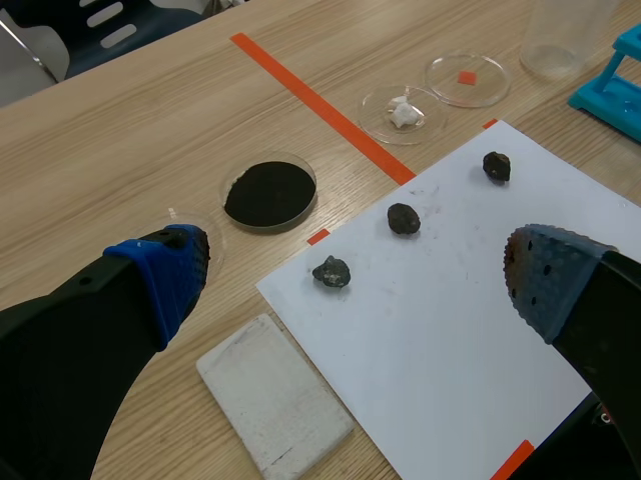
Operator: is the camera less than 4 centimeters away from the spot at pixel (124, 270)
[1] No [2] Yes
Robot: [1]
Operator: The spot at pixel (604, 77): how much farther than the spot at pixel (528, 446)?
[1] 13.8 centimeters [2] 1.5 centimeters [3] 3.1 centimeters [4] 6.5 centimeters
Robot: [1]
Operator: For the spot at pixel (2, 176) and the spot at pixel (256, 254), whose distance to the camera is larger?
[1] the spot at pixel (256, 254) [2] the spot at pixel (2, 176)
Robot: [2]
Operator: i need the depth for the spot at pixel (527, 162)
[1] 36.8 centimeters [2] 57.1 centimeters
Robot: [1]
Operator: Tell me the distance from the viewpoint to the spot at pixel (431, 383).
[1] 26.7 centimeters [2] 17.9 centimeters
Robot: [1]
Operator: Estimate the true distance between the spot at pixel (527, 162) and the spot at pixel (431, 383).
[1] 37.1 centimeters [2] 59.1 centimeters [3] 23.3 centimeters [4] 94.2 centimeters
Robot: [3]
